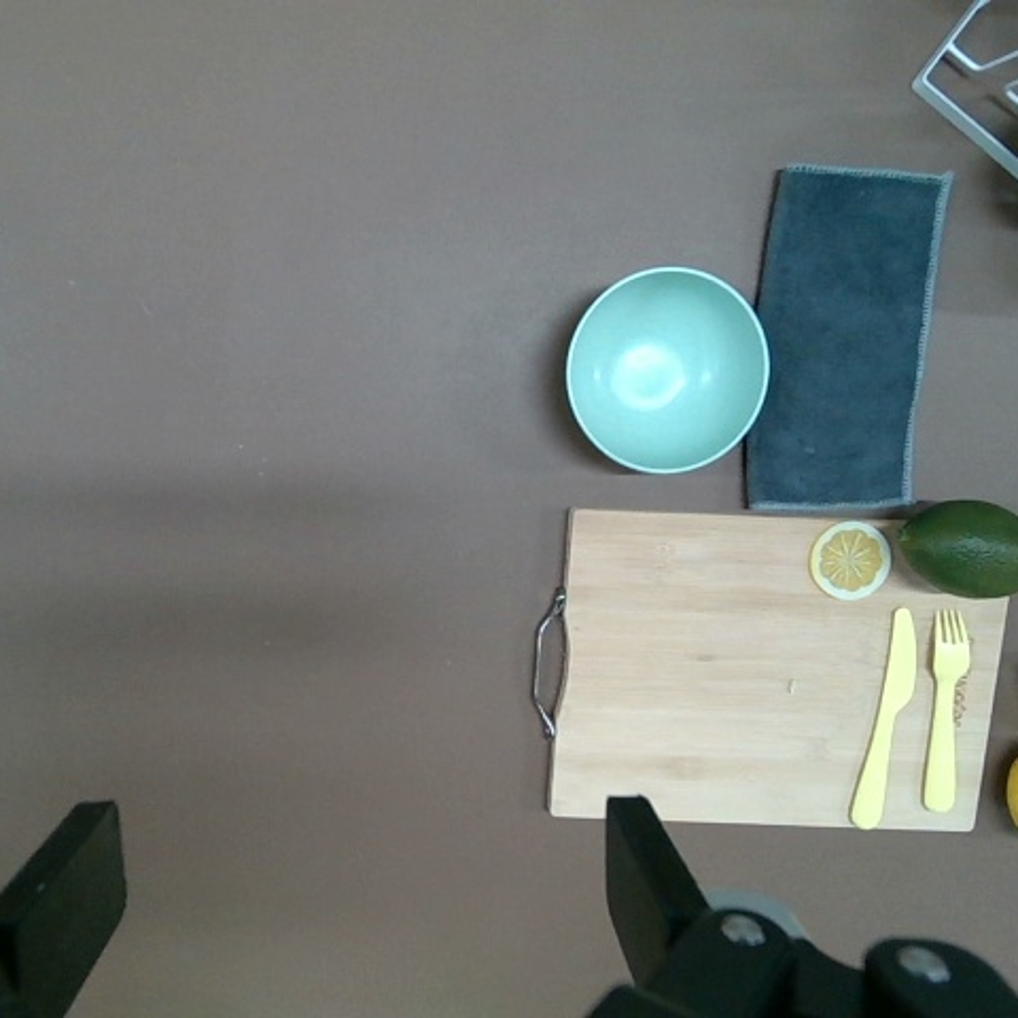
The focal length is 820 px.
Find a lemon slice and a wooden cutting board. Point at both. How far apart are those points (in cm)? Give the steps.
Lemon slice: at (851, 556), depth ~ 59.2 cm
Wooden cutting board: at (720, 683), depth ~ 60.8 cm
Difference in the image plane ~ 13.1 cm
Depth difference = 60.8 - 59.2 = 1.6 cm
Total distance = sqrt(difference in the image plane**2 + depth difference**2) = sqrt(13.1**2 + 1.6**2) = 13.2 cm
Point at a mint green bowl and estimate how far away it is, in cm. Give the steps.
Pixel: (667, 359)
Edges: (668, 268), (668, 471)
Size in the image = 471 - 268 = 203 px
Real size ~ 13.5 cm
Distance from the camera = focal length * real size / size in the image = 820 * 13.5 / 203 = 54.5 cm
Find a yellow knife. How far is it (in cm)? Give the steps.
Pixel: (898, 688)
Edges: (864, 828), (911, 617)
Size in the image = sqrt((911 - 864)**2 + (828 - 617)**2) = 216 px
Real size ~ 16.6 cm
Distance from the camera = focal length * real size / size in the image = 820 * 16.6 / 216 = 63.0 cm
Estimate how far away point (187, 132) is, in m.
0.56
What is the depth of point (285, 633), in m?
0.61
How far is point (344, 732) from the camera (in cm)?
62.1
